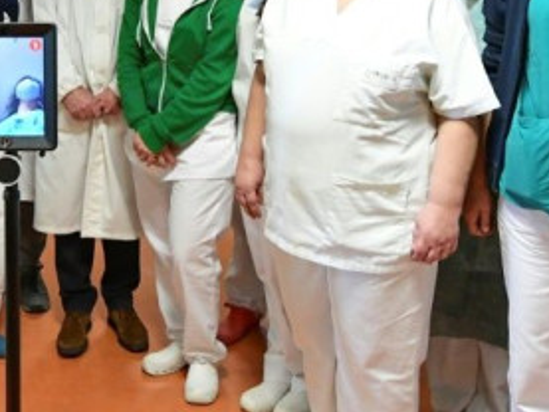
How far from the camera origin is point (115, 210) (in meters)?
3.12

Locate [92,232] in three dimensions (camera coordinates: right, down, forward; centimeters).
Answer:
(-55, 8, 315)

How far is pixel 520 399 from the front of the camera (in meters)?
2.19

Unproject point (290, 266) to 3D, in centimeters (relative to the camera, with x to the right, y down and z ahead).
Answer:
(3, 13, 234)

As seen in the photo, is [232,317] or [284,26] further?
[232,317]

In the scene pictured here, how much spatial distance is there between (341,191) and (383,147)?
0.12 metres

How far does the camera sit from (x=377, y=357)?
2.29 m

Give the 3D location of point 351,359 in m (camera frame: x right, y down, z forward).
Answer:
(0.16, 0.33, 2.31)

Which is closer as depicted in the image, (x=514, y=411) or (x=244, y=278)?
(x=514, y=411)

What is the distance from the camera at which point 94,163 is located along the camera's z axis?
10.2 ft

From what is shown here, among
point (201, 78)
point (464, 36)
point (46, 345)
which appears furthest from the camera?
point (46, 345)

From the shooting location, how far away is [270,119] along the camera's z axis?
231 cm

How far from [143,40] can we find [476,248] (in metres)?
1.07

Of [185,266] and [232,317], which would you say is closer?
[185,266]

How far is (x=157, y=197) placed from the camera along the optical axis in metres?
2.97

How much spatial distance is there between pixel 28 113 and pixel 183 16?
1.09 meters

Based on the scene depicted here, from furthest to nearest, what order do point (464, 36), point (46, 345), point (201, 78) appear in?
point (46, 345) > point (201, 78) > point (464, 36)

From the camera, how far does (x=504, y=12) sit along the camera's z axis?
6.92ft

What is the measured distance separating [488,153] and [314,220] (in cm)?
38

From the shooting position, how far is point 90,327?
3.43 m

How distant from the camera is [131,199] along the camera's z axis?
313cm

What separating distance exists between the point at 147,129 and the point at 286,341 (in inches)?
26.4

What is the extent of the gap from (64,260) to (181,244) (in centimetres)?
58
